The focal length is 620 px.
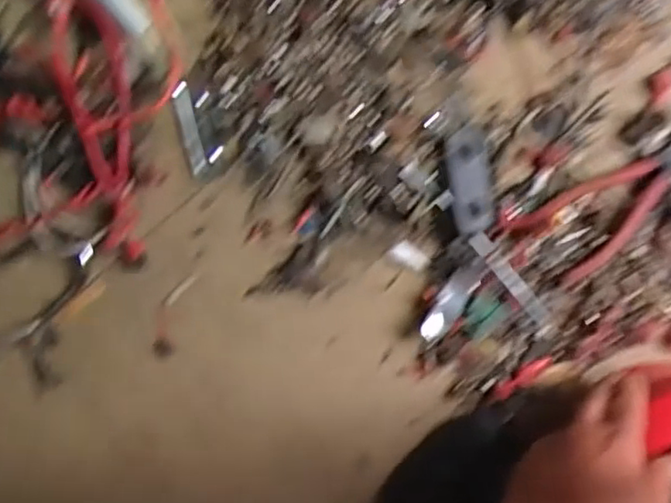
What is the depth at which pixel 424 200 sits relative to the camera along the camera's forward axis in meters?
0.484

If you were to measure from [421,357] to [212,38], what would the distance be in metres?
0.310

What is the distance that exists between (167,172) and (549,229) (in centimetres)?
30.6

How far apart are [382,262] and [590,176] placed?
0.172 m

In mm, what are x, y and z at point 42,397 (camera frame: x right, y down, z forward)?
(-255, 127, 530)

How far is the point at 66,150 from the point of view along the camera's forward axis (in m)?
0.501

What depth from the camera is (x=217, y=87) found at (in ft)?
1.646

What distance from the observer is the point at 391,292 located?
49.5cm

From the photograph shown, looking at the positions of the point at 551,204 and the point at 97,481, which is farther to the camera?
the point at 97,481

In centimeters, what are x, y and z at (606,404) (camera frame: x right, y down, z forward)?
(17.9, 10.1, 41.3)

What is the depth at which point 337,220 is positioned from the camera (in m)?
0.492

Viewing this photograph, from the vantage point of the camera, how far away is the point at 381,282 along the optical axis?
49.6 centimetres

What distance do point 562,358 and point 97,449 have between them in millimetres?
395

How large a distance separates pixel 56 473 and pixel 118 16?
1.292ft

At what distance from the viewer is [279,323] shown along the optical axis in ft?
1.642

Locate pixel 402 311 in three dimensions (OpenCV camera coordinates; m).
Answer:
(0.054, 0.048, 0.495)

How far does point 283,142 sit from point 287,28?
3.52 inches

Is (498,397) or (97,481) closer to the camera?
(498,397)

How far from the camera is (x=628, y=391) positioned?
419 mm

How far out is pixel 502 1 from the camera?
47.4 cm
